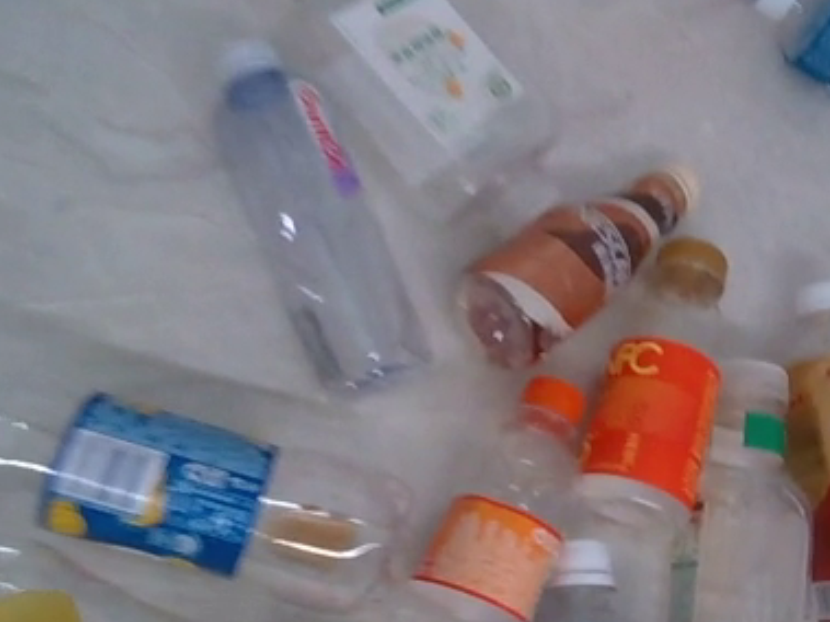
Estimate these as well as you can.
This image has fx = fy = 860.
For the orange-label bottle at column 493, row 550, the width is 5.1 centimeters.
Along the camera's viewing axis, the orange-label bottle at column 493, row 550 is 35.9 centimeters out.
